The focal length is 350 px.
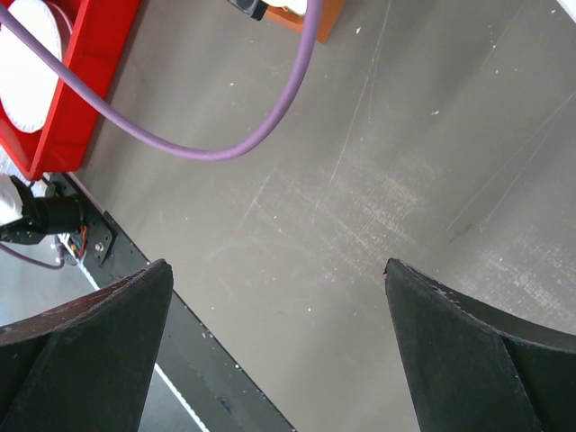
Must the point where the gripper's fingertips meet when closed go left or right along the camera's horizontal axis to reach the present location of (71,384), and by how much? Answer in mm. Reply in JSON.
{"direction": "left", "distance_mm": 44}

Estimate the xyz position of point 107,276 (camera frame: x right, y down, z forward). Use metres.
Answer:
(-0.298, 0.095, 0.578)

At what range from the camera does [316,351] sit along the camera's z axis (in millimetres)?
396

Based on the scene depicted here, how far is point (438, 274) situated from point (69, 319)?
12.22 inches

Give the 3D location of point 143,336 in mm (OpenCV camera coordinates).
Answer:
(-48, 39, 117)

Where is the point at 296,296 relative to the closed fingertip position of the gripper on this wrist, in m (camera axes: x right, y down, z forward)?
(0.014, 0.068, 0.254)

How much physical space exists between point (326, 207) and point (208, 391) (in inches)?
12.17

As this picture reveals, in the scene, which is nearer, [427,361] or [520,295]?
[427,361]

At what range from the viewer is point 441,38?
1.014 ft

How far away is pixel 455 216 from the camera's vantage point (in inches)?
12.38

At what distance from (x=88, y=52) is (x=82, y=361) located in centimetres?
52.4

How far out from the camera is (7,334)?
73mm

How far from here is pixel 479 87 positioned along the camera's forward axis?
298 millimetres

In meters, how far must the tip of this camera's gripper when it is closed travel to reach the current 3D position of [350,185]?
0.23

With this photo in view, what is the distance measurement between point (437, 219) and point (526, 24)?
0.557 ft

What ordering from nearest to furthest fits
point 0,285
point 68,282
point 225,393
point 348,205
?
point 348,205, point 225,393, point 68,282, point 0,285

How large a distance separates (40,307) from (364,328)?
67.0 centimetres

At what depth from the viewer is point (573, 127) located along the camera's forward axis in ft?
0.88

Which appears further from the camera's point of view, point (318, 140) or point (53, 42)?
point (53, 42)

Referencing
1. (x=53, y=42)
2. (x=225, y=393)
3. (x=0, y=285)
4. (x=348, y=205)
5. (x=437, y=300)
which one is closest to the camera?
(x=437, y=300)

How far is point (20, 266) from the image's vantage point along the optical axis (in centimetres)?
72.9

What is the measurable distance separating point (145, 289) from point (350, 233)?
0.27 meters

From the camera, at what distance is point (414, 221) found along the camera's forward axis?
0.33 m

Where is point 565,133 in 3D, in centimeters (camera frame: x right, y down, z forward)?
(21.7, -6.7, 27.2)

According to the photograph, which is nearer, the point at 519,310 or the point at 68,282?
the point at 519,310

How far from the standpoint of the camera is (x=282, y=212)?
1.325 ft

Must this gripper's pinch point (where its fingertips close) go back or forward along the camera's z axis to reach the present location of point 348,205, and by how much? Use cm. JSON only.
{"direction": "forward", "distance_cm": 21.4}
